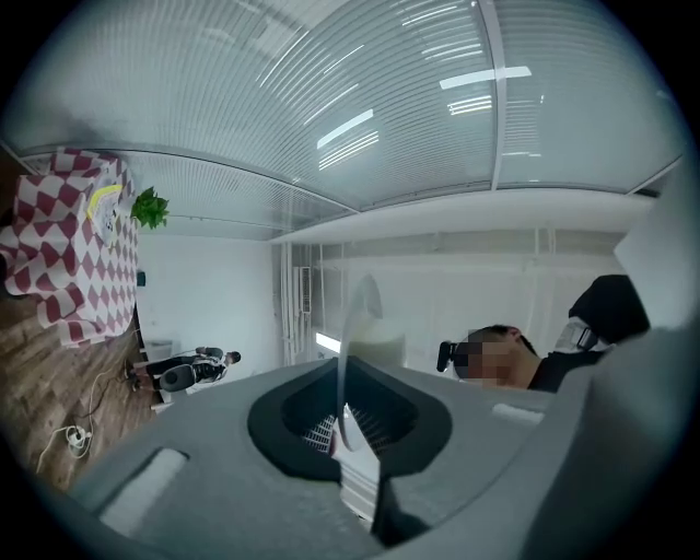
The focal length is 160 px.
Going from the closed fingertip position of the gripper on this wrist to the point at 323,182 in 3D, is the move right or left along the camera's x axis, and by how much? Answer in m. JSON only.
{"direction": "left", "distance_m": 0.166}

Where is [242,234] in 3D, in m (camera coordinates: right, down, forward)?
(-1.678, -0.711, 2.332)

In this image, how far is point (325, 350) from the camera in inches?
114.61

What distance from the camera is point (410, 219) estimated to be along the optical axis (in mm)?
1626

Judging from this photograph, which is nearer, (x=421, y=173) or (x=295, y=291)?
(x=421, y=173)

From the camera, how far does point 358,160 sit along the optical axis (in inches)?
29.86

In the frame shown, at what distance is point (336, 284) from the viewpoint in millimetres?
3292

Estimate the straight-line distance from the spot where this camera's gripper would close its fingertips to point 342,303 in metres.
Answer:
3.14

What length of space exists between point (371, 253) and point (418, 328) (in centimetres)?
144.7

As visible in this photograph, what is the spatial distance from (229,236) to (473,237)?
11.975 feet

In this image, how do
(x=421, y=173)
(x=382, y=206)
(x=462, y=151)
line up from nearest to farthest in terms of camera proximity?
(x=462, y=151)
(x=421, y=173)
(x=382, y=206)

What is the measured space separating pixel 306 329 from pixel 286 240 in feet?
6.41

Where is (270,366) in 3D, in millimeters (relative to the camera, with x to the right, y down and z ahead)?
(-1802, 2079, 3412)

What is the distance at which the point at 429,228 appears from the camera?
1920 millimetres

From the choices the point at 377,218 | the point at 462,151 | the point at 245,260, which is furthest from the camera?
the point at 245,260

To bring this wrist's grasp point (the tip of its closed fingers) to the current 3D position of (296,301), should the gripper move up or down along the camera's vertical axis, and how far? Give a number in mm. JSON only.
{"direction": "down", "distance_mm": 397}

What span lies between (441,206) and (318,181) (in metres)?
0.98

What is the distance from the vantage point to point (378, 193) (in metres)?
1.16

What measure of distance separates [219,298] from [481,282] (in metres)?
4.12

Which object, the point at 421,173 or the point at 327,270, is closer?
the point at 421,173

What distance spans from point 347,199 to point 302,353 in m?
3.38

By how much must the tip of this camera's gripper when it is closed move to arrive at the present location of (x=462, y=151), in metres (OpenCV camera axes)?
(0.551, -0.675, 0.475)

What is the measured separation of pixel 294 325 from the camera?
3.27 meters

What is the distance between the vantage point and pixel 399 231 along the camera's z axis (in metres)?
2.19

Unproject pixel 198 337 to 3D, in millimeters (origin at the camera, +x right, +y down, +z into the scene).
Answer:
(-2637, 1040, 2243)

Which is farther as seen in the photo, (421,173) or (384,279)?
(384,279)

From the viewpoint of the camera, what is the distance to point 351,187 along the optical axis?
1.07m
